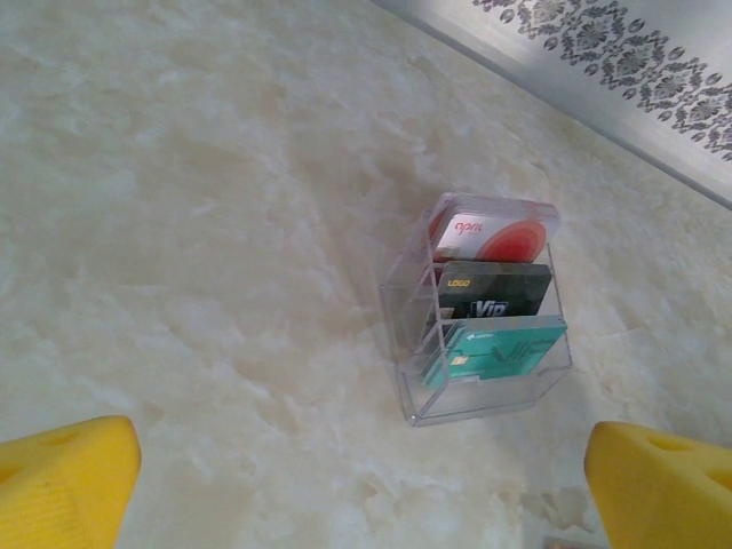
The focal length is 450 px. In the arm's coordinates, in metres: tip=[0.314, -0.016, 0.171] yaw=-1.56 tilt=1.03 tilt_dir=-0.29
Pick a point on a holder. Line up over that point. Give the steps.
Holder: pixel (410, 303)
Where the gripper would land: (217, 489)
Error right in the image ≈ 0.095 m
Error up in the image ≈ 0.107 m
Image right, in the arm's axes = (cos(yaw), sin(yaw)) = (cos(-1.56), sin(-1.56)) = (0.011, -1.000)
Image up, in the arm's axes = (-sin(yaw), cos(yaw)) = (1.000, 0.011)
Move = error right × image right + error up × image up = 0.095 × (0.011, -1.000) + 0.107 × (1.000, 0.011) = (0.108, -0.094) m
New position = tip + move = (0.314, -0.016) + (0.108, -0.094) = (0.422, -0.110) m
Length of the move = √(0.108² + (-0.094)²) = 0.143 m
Already lined up (within 0.02 m)? 0.143 ≥ 0.02, so no
